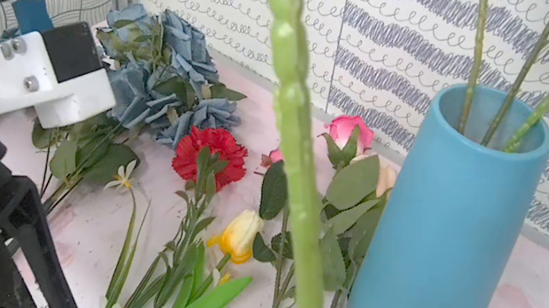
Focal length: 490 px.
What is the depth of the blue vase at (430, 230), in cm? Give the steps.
Real span ≈ 8.0 cm
Edges: (385, 212), (506, 262)
Span in pixels = √((506 - 385)² + (262 - 212)²) = 131 px
Distance from the camera = focal length × real span / span in pixels = 490 × 8.0 / 131 = 29.9 cm
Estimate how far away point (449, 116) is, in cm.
31.2
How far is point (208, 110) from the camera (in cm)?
51.7
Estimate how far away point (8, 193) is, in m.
0.196
